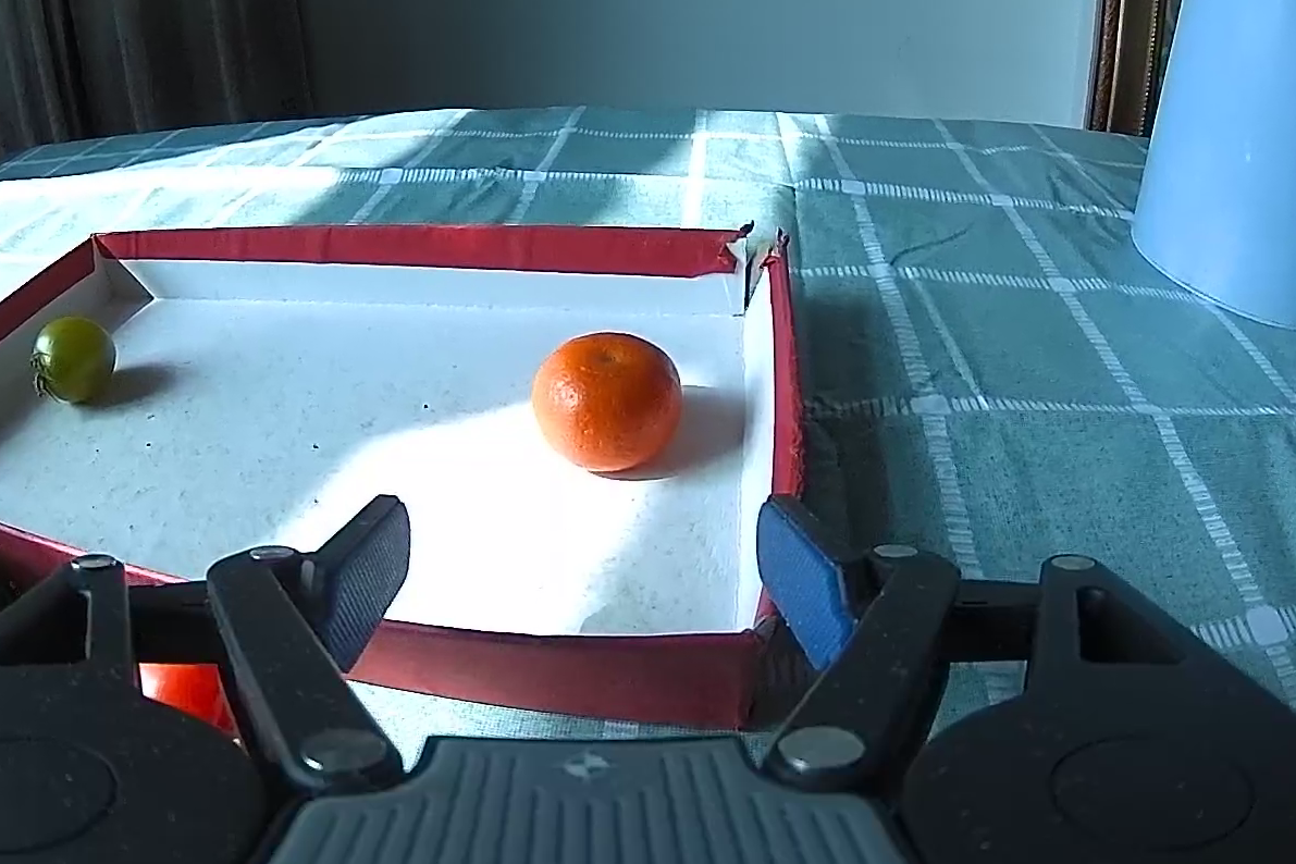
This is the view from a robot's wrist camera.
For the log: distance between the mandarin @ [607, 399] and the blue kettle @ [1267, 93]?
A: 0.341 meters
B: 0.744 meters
A
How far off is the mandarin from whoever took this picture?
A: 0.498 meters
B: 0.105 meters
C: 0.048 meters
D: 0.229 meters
D
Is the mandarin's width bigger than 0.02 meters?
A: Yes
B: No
A
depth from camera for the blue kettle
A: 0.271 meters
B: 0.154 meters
A
